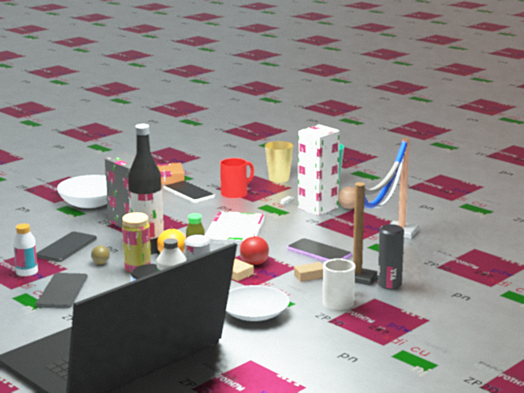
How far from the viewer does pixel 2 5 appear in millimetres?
5419

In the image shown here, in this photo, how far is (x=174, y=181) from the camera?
9.712ft

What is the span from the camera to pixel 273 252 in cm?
251.9

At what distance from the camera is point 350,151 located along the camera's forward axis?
3.22 metres

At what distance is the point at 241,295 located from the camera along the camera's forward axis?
2.27 m

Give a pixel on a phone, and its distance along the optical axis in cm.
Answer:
[62, 291], 231.4 cm

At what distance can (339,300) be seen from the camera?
2233 mm

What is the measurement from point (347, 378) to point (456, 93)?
2.03 metres

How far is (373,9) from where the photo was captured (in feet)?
17.26

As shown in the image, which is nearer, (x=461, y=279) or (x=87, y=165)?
(x=461, y=279)

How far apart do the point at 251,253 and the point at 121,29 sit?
2.67 metres

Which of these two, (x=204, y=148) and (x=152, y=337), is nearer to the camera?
(x=152, y=337)

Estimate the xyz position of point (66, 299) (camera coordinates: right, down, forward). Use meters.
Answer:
(-0.412, 0.217, 2.277)

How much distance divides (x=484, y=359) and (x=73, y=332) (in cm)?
78.0

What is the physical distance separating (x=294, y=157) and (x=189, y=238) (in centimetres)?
96.2

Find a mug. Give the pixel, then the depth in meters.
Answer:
(338, 284), 2.219 meters

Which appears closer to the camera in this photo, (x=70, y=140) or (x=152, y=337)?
(x=152, y=337)

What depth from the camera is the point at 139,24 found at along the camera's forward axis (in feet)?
16.24

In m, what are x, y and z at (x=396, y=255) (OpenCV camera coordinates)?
(0.287, 0.125, 2.299)
